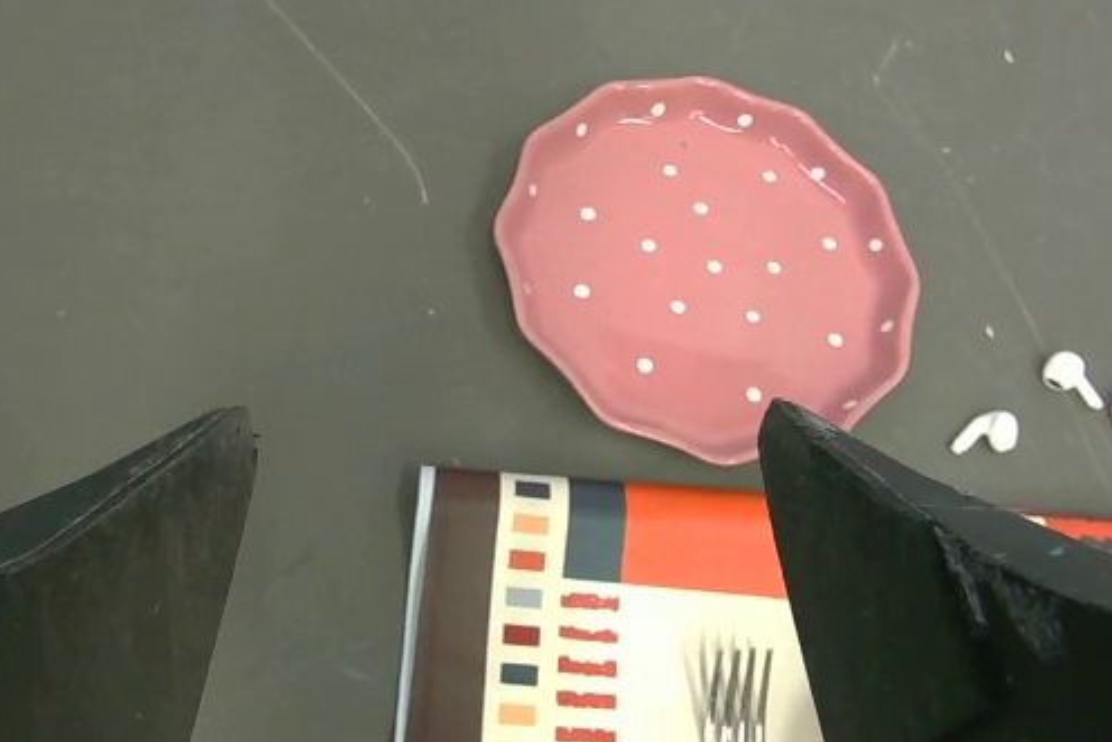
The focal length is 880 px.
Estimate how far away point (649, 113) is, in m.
0.44
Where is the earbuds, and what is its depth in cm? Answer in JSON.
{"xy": [1070, 375], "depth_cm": 41.5}
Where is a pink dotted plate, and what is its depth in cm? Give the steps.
Pixel: (711, 258)
Endpoints: (564, 112), (855, 423)
Size in the image = sqrt((855 - 564)^2 + (423 - 112)^2) = 426 px
Physical size ≈ 19.4 cm
Depth = focal length * physical size / size in the image = 880 * 19.4 / 426 = 40.1 cm
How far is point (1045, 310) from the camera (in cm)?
43.6
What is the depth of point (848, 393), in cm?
38.7
